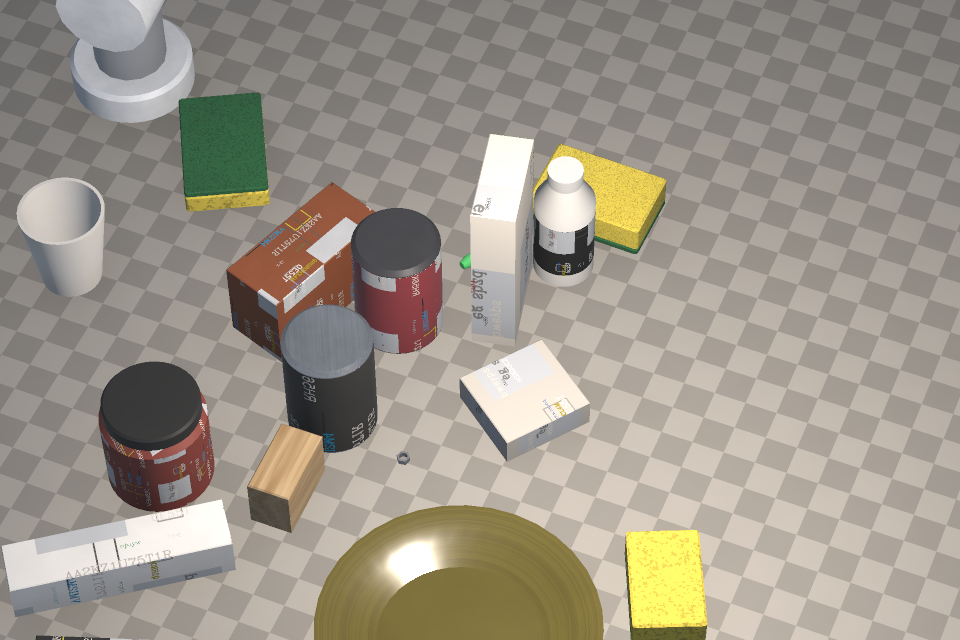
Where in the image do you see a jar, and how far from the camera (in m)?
[156, 436], 2.282 m

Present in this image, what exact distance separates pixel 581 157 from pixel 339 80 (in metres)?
0.250

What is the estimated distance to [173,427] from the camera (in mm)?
2287

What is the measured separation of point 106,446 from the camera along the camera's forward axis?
2312 millimetres

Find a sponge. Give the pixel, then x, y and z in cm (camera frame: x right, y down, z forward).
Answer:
[665,585], at (14.4, 20.7, 227.6)

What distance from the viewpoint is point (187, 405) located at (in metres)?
2.300

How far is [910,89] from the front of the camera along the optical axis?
103.74 inches

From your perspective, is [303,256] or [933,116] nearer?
[303,256]

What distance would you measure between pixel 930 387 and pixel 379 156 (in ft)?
1.738

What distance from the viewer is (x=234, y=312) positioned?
2.452m

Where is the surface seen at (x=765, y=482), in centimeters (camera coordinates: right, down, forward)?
(23.2, 13.2, 237.2)

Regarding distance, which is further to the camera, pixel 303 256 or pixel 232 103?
pixel 232 103

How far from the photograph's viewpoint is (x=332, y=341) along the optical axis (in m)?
2.324

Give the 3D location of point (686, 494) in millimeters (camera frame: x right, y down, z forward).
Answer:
(167, 141, 2365)

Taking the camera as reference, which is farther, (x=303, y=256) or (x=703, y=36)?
(x=703, y=36)

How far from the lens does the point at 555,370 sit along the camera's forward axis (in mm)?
2408

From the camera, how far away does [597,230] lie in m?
2.515

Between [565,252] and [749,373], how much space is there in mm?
185

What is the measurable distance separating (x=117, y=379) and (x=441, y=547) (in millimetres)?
289
